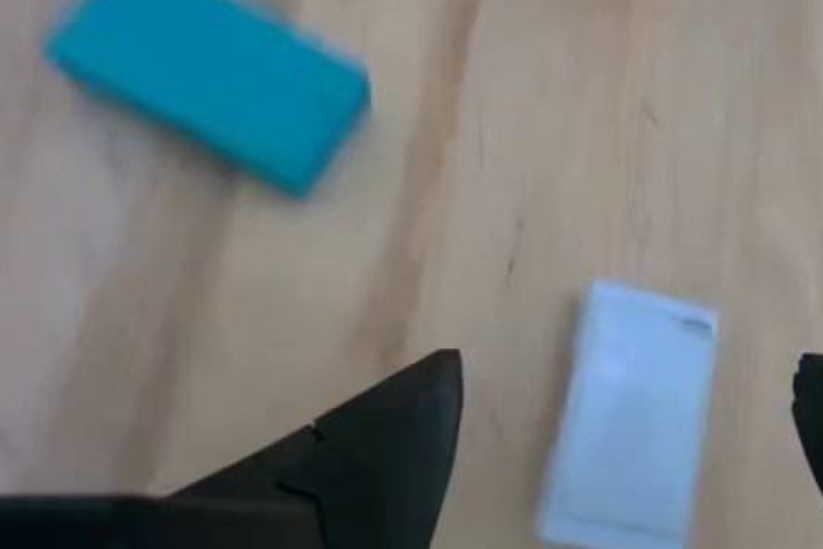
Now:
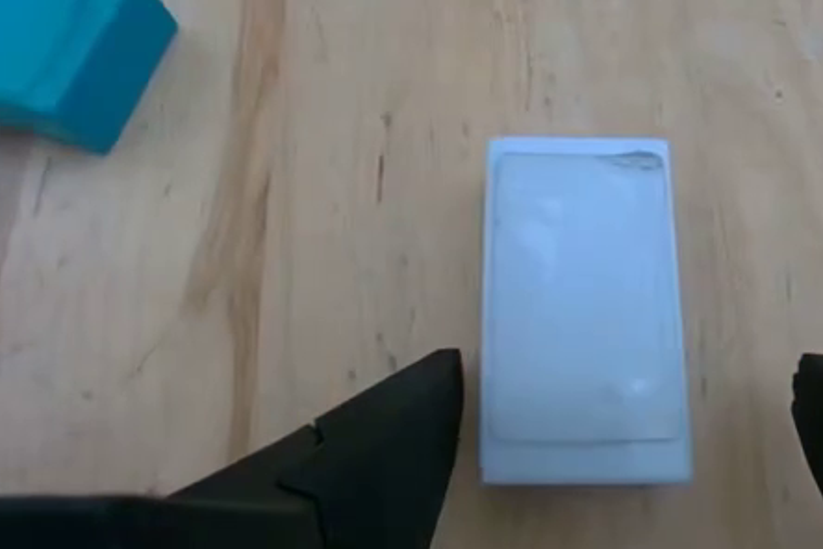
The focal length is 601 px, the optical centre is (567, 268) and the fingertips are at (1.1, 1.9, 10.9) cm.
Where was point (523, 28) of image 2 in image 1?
[635, 176]
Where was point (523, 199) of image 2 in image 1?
[610, 338]
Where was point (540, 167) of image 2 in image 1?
[627, 314]
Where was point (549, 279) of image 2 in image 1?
[618, 406]
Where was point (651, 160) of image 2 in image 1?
[705, 330]
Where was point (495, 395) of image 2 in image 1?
[565, 481]
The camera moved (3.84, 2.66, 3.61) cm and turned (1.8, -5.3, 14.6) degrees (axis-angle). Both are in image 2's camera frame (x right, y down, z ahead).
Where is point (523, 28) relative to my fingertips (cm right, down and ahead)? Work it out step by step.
Match in image 1: (635, 176)
Lens distortion: small
Corrected for the turn = (635, 176) rotated by (-1.8, 5.3, -14.6) degrees = (668, 173)
Disparity in x = 668 - 523 = 145 px
Pixels from centre = 668 - 567 = 101 px
Depth = (focal length * move right - pixels from centre * move ahead) / disparity = (601 * 3.84 - 101 * 3.61) / 145 = (2307.84 - 364.61) / 145 = 1943.23 / 145 = 13.4 cm
Right of the camera = (x - centre x) * depth / focal length = (523 - 567) * 13.4 / 601 = -1.0 cm
Down from the camera = (y - centre y) * depth / focal length = (28 - 268) * 13.4 / 601 = -5.4 cm
Offset = (right, down, depth) - fingertips = (-1.0, -5.4, 13.4) - (1.1, 1.9, 10.9) = (-2.1, -7.3, 2.5) cm
Would the fingertips close on that exact spot? no
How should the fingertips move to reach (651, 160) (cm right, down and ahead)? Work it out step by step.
Match in image 1: (705, 330)
Lens distortion: small
Corrected for the turn = (705, 330) rotated by (-1.8, 5.3, -14.6) degrees = (779, 306)
Disparity in y = 306 - 160 = 146 px
Pixels from centre = 306 - 268 = 38 px
Depth = (focal length * move down - pixels from centre * move ahead) / disparity = (601 * 2.66 - 38 * 3.61) / 146 = (1598.66 - 137.18) / 146 = 1461.48 / 146 = 10.0 cm
Right of the camera = (x - centre x) * depth / focal length = (651 - 567) * 10.0 / 601 = 1.4 cm
Down from the camera = (y - centre y) * depth / focal length = (160 - 268) * 10.0 / 601 = -1.8 cm
Offset = (right, down, depth) - fingertips = (1.4, -1.8, 10.0) - (1.1, 1.9, 10.9) = (0.3, -3.7, -0.9) cm
Would the fingertips close on that exact spot? no
